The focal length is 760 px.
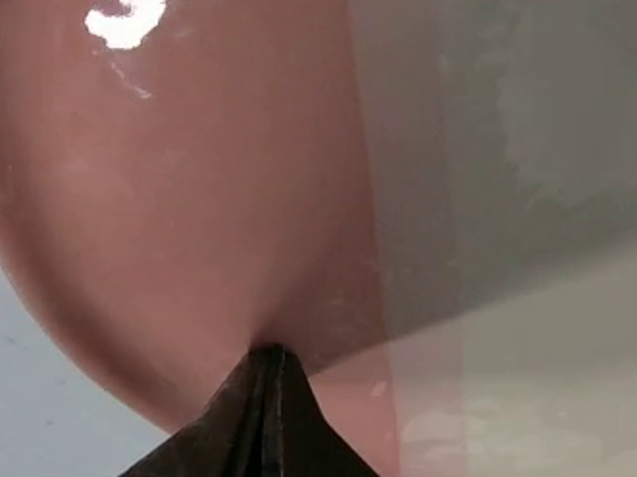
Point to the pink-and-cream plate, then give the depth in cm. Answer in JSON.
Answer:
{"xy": [245, 108], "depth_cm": 10.6}

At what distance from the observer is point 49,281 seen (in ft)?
0.41

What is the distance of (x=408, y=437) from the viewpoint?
0.537ft

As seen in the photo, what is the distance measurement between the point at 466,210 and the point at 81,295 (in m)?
0.07

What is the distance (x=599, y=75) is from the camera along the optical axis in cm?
10.5

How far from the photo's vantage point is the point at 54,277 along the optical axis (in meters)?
0.12

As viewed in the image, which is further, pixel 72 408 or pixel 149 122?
pixel 72 408

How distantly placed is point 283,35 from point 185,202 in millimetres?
32

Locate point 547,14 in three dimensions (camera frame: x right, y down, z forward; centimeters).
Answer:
(2.9, -2.8, 9.8)

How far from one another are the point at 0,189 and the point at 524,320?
0.301 feet

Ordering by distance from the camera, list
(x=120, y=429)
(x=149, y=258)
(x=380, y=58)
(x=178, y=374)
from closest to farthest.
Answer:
(x=380, y=58) < (x=149, y=258) < (x=178, y=374) < (x=120, y=429)

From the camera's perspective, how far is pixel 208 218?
0.12m

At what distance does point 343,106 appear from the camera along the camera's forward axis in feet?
0.35

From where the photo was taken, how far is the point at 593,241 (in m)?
0.13

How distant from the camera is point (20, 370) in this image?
0.15 meters

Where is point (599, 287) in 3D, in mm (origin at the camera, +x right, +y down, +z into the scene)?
(49, 9, 133)

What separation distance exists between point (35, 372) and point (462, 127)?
102 millimetres
